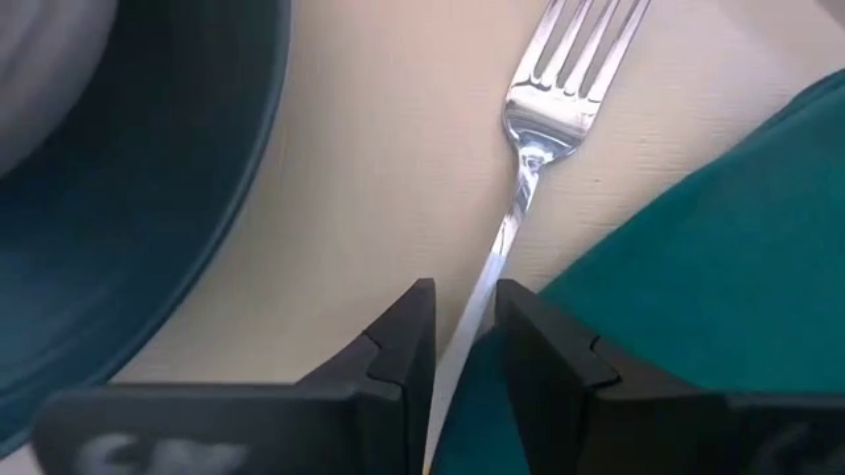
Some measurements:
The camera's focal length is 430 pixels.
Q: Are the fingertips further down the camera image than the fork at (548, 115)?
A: yes
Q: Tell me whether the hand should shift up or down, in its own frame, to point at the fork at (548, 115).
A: up
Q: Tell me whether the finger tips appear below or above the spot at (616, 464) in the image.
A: above
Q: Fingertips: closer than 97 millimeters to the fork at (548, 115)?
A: yes
